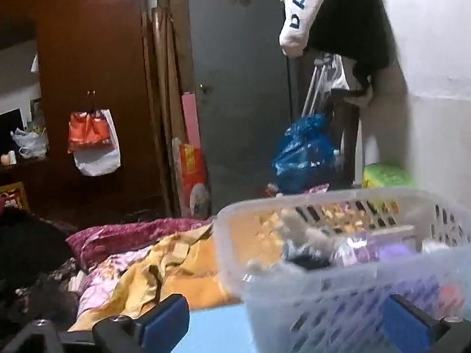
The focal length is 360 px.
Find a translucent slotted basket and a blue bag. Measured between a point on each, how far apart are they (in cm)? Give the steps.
Translucent slotted basket: pixel (318, 320), depth ≈ 29.2 cm
Blue bag: pixel (304, 161), depth ≈ 165.1 cm
Offset across the image ≈ 36.5 cm
Depth offset = 165.1 − 29.2 = 135.9 cm
Straight-line distance = √(offset across the image² + depth offset²) = √(36.5² + 135.9²) = 140.7 cm
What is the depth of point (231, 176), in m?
2.757
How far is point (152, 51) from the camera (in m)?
2.222
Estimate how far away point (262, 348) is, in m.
0.314
